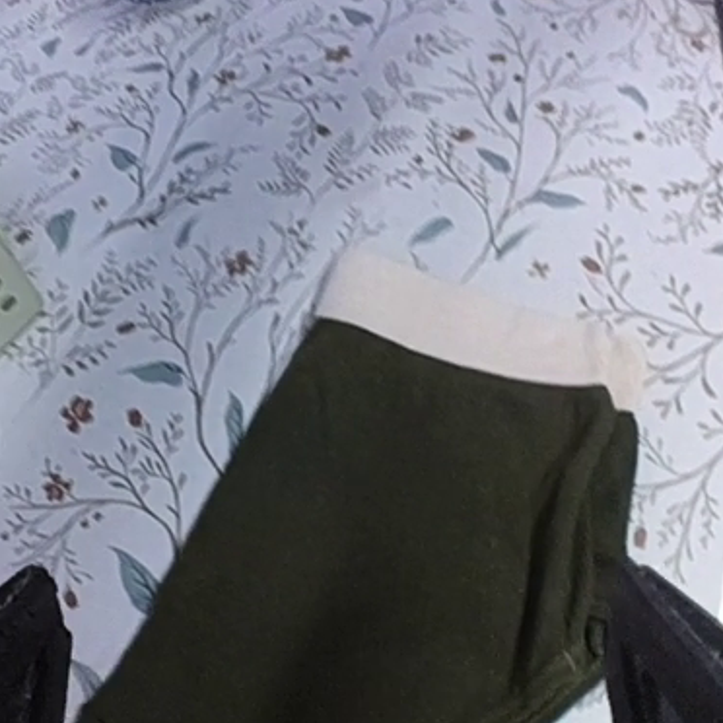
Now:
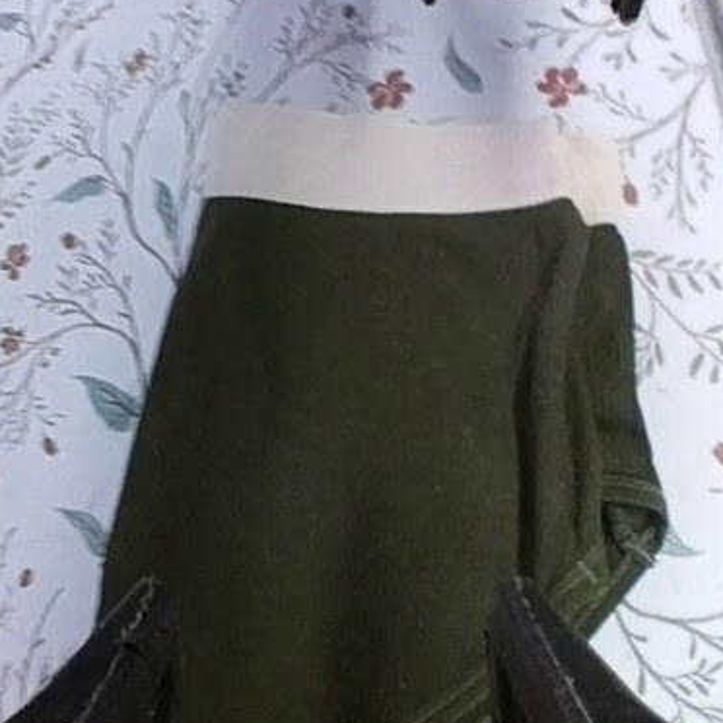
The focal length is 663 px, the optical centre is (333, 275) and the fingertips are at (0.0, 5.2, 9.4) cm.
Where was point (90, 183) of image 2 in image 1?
[167, 370]
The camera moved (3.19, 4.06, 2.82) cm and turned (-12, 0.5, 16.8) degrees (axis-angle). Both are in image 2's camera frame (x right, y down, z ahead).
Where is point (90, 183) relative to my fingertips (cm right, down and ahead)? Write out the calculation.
In image 1: (167, 370)
Lens distortion: too large to triangulate
Depth by eye ≈ 26.2 cm
Right of the camera ≈ -10.1 cm
Down from the camera ≈ -3.8 cm
From the fingertips = (right, down, depth) − fingertips = (-10.1, -3.8, 26.2) − (0.0, 5.2, 9.4) = (-10.1, -9.0, 16.8) cm
Between the fingers? no
